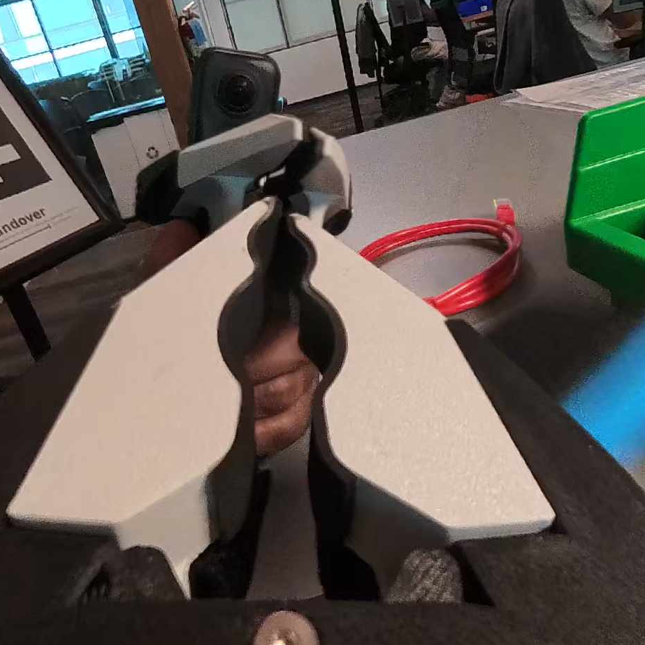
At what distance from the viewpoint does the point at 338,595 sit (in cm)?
20.0

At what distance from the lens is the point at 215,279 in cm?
10.2

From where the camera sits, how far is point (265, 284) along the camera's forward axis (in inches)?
7.13

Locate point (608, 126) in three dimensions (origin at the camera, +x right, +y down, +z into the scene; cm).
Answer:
(13.6, -9.7, 27.1)

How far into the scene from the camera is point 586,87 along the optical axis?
73.4cm

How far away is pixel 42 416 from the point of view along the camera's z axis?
0.251 ft

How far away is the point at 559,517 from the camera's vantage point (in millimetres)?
72

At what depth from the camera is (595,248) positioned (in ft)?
0.891

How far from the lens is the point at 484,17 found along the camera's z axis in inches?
149.54

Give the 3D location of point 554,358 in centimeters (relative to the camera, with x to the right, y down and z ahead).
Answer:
(11.1, 1.4, 28.4)

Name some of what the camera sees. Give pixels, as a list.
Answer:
- red cable [452,261]
